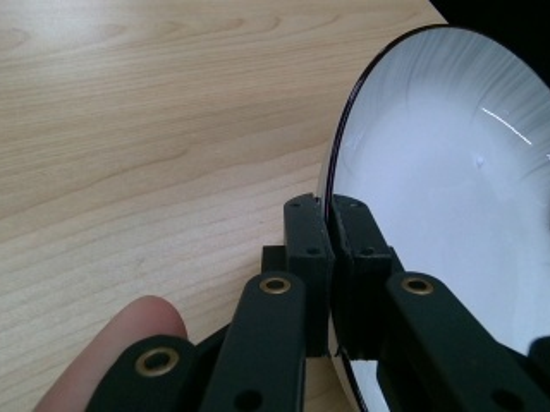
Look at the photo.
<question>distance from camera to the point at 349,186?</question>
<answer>13.9 cm.</answer>
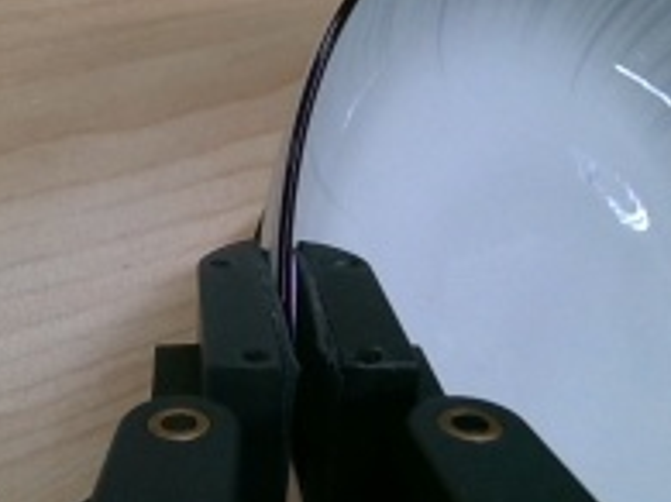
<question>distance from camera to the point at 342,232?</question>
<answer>14.5 cm.</answer>
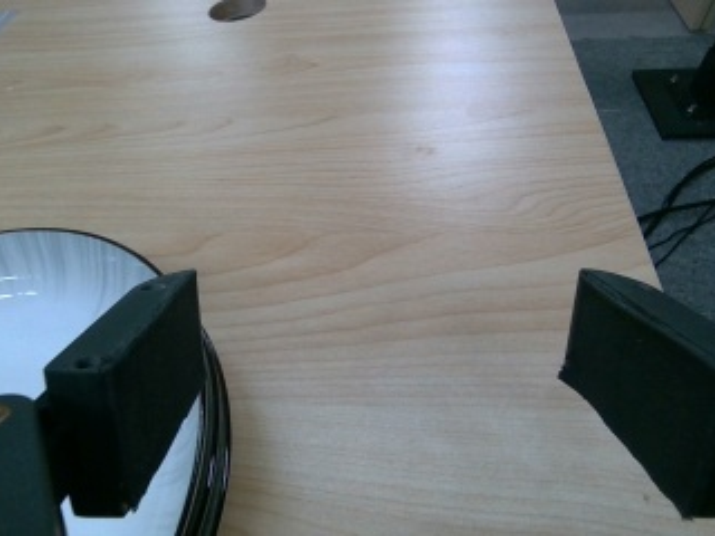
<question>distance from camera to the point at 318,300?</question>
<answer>21.0 cm.</answer>
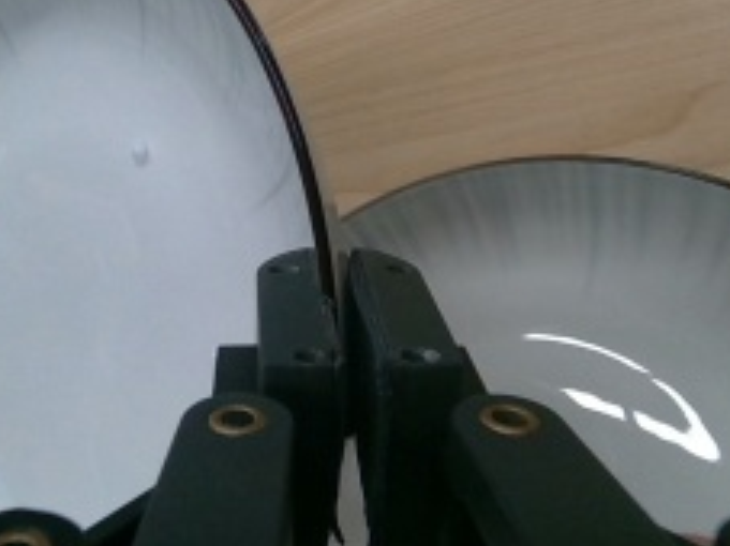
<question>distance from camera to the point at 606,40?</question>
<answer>22.3 cm.</answer>
